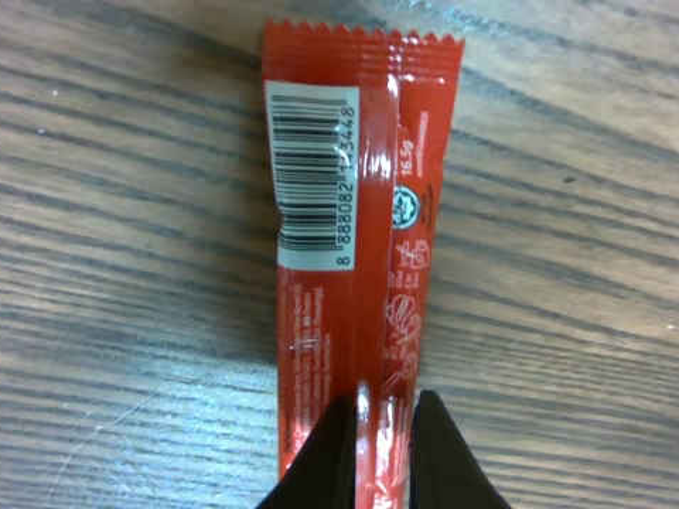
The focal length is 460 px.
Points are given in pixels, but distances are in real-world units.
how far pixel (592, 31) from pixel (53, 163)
Around 10.3 cm.

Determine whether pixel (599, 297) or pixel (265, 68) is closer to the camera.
Pixel (265, 68), by the look of it.

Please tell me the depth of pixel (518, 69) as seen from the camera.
8.6 cm, roughly.

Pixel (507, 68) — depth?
Somewhere near 8.5 cm.

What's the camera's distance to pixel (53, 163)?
Around 8.7 cm.

